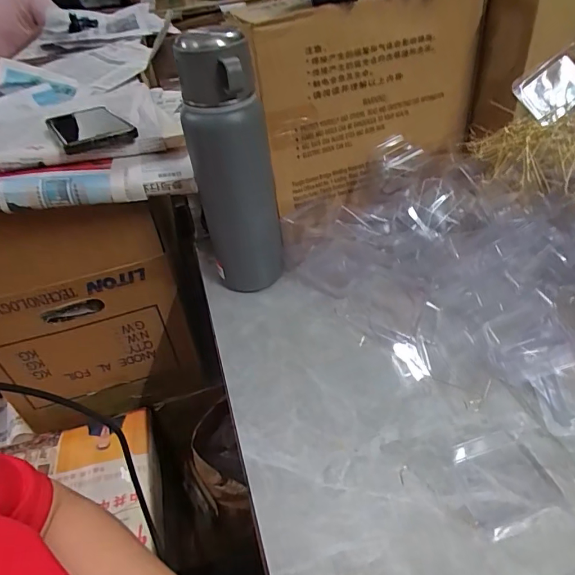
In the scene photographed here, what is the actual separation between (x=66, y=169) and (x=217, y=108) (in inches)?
7.98

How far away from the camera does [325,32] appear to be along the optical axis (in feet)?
1.589

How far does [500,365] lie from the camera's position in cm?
41.5

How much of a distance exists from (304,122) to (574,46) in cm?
31.0

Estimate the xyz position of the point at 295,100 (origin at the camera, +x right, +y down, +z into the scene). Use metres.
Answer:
(0.009, -0.212, 0.504)

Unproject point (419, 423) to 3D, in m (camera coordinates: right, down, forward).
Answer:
(0.116, 0.119, 0.391)

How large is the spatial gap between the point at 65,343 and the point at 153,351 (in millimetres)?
136

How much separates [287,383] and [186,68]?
303 mm

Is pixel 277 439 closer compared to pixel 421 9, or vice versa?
pixel 277 439

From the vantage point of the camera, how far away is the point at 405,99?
0.550 meters

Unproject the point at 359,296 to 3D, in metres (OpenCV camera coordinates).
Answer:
(0.084, 0.011, 0.517)

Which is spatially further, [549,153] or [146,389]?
[146,389]

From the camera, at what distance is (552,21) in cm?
48.5

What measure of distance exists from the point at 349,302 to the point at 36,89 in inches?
27.99

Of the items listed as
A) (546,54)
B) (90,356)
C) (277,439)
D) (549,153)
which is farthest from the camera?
(90,356)

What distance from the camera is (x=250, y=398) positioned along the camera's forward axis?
42.7cm

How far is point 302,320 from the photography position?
0.501 meters

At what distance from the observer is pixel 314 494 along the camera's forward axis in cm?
35.1

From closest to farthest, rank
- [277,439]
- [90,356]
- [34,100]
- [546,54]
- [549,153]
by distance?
[277,439] → [549,153] → [546,54] → [90,356] → [34,100]

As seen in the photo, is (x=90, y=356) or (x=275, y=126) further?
(x=90, y=356)

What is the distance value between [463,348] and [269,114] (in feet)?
1.067

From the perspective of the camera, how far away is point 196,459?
2.248 feet

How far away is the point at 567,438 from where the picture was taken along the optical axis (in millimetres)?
364
